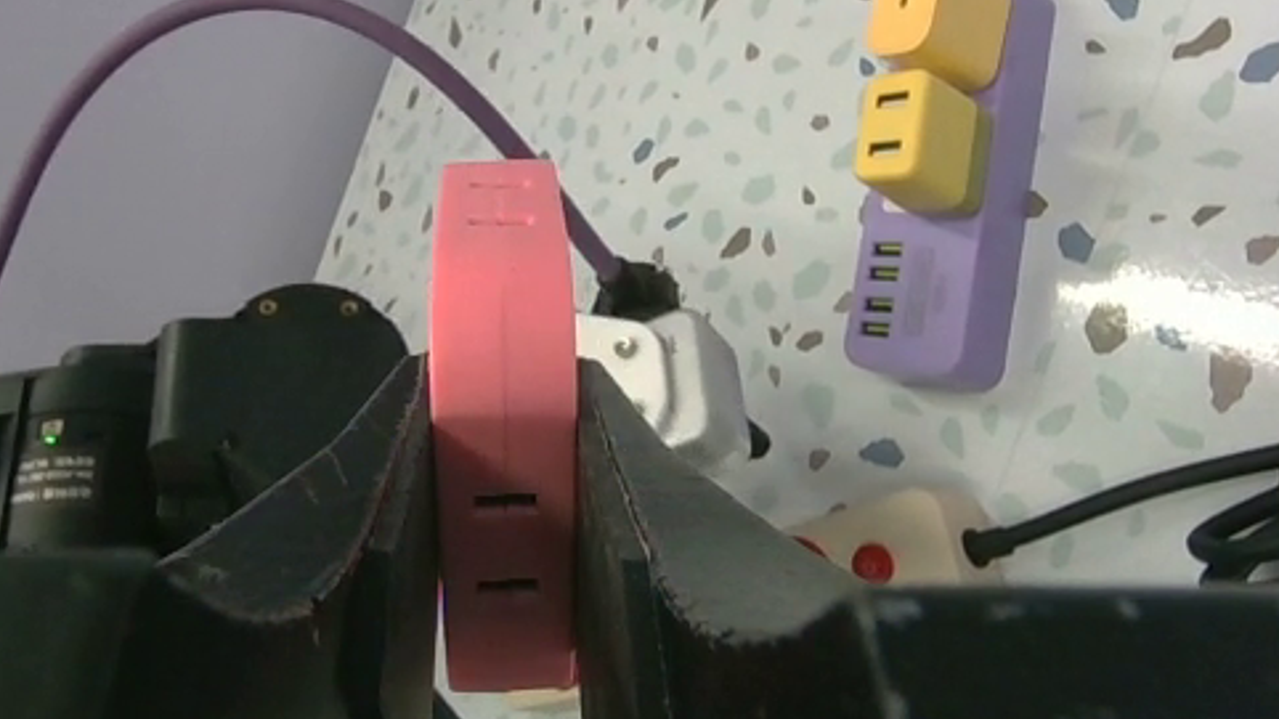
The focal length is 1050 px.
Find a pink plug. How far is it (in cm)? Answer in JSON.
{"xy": [502, 293], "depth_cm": 11.7}
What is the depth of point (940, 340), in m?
0.370
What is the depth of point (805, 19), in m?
0.505
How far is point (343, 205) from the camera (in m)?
0.859
